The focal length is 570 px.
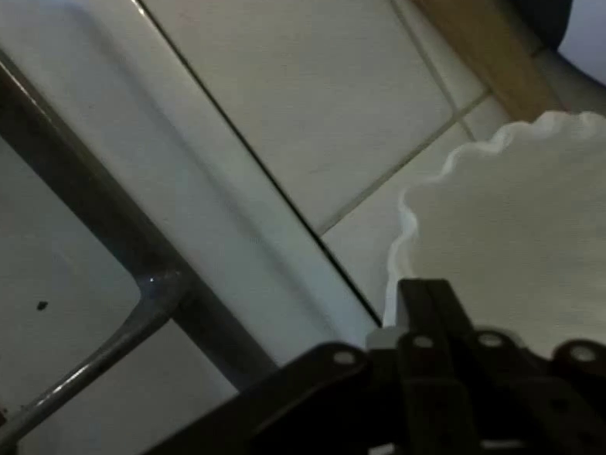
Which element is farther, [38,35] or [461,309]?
[38,35]

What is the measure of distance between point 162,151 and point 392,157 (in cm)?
9.3

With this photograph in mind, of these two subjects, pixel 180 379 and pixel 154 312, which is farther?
pixel 180 379

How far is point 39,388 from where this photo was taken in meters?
0.241

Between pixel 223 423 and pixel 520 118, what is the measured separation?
0.655ft

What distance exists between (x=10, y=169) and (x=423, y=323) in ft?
0.559

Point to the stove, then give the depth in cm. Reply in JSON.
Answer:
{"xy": [199, 197], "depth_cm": 22.1}

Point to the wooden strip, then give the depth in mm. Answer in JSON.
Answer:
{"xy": [482, 42], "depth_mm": 233}

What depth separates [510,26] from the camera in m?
0.237

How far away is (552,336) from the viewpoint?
0.220 m

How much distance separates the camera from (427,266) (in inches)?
8.39

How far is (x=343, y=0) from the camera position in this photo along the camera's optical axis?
0.220 metres

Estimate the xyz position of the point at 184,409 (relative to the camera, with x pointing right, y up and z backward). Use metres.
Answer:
(-0.053, -0.082, -0.255)

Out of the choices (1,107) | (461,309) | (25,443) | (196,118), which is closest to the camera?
(461,309)

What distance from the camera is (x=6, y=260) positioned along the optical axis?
23.0 cm

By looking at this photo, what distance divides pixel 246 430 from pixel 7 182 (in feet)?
0.562

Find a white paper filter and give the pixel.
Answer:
(547, 213)

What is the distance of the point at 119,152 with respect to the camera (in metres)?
0.210

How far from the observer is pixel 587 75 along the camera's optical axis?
0.830 feet

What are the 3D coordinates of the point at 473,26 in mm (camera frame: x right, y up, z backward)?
(69, 81, -231)
